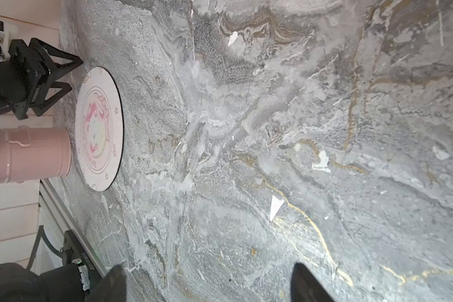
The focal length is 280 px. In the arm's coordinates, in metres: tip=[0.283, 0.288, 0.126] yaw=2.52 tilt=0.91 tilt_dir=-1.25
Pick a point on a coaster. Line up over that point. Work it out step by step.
Coaster: at (98, 110)
Where the gripper would land: (343, 213)
Offset right in the image ≈ -0.367 m
Offset up in the image ≈ 0.075 m
Image right, in the arm's axes = (cos(yaw), sin(yaw)) = (cos(2.52), sin(2.52)) = (-0.813, 0.582)
Image up, in the arm's axes = (-sin(yaw), cos(yaw)) = (-0.582, -0.813)
Move = offset right × image right + offset up × image up = -0.367 × (-0.813, 0.582) + 0.075 × (-0.582, -0.813) = (0.255, -0.275) m
New position = tip + move = (0.283, 0.288) + (0.255, -0.275) = (0.538, 0.013) m
Distance to move = √(0.255² + (-0.275)²) = 0.375 m
Lined up before moving (within 0.02 m)? 0.375 ≥ 0.02, so no
